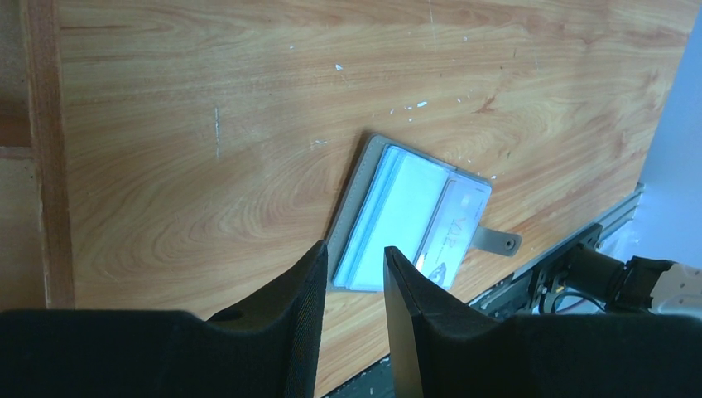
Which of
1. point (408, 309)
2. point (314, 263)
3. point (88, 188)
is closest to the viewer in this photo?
point (408, 309)

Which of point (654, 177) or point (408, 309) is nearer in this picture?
point (408, 309)

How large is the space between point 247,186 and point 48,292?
8.8 centimetres

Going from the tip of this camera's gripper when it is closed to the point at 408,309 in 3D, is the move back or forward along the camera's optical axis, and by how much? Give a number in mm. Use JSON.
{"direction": "back", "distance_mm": 71}

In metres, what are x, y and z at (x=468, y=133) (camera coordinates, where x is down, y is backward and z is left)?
(-0.053, -0.275, -0.085)

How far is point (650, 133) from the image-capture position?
0.582 m

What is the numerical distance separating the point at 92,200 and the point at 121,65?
0.053 meters

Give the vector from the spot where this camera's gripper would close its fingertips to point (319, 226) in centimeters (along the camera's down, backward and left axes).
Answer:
(-0.4, -6.6, 2.2)

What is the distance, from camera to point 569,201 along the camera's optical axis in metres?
0.459

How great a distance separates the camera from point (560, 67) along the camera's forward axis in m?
0.330

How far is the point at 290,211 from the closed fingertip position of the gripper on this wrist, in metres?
0.062

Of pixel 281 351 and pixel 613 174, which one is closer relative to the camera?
pixel 281 351

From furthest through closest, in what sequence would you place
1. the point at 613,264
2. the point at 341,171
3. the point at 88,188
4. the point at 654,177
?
the point at 654,177 > the point at 613,264 > the point at 341,171 > the point at 88,188

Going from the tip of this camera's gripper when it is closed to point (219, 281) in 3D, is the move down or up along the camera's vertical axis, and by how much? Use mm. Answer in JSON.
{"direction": "down", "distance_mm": 22}

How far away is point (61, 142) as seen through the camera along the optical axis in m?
0.126

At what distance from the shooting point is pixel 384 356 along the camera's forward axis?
0.311 meters

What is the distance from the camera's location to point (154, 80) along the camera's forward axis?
138 mm

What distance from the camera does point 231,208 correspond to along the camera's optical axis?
0.578 ft

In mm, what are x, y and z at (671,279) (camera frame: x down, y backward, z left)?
(87, -406, -361)

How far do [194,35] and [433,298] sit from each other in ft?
0.440

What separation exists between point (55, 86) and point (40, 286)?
0.247 ft

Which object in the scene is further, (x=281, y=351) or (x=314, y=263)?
(x=314, y=263)

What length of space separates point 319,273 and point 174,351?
0.259ft

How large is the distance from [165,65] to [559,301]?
22.31 inches

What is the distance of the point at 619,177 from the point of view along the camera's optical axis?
1.831 ft

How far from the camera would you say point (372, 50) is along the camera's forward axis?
0.643 feet

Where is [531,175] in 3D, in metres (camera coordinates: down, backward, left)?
(-0.028, -0.366, -0.178)
